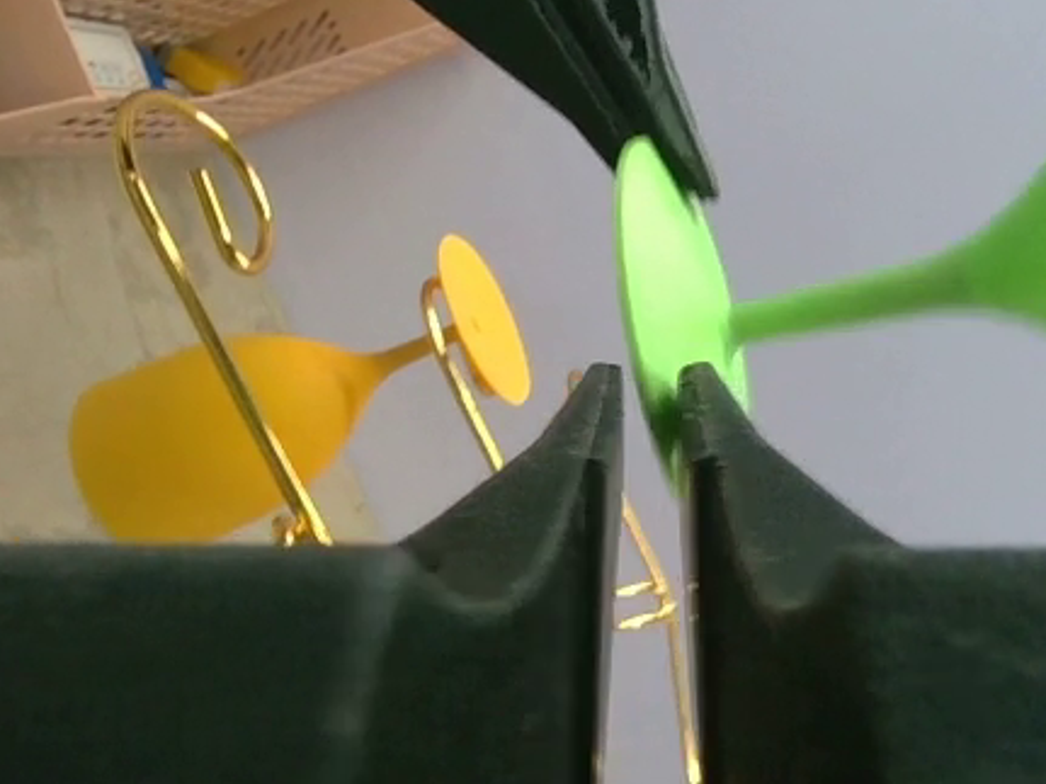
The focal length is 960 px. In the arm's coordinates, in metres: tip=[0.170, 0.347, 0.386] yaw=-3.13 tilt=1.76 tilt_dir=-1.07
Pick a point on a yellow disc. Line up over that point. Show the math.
Yellow disc: at (476, 302)
Going straight down, the gripper lands at: (649, 378)
Offset right in the image ≈ 0.049 m (as if seen from straight overhead; perspective puts the point's pixel left of the landing spot)
Offset up in the image ≈ 0.230 m
Image right, in the arm's axes = (cos(yaw), sin(yaw)) = (cos(-3.13), sin(-3.13)) = (-1.000, -0.012)
Image up, in the arm's axes = (-sin(yaw), cos(yaw)) = (0.012, -1.000)
Move = offset right × image right + offset up × image up = 0.049 × (-1.000, -0.012) + 0.230 × (0.012, -1.000) = (-0.046, -0.231) m
Target = tip + move = (0.170, 0.347) + (-0.046, -0.231) = (0.124, 0.116) m
Length of the move = √((-0.046)² + (-0.231)²) = 0.236 m
Already lined up (within 0.02 m)? 0.236 ≥ 0.02, so no
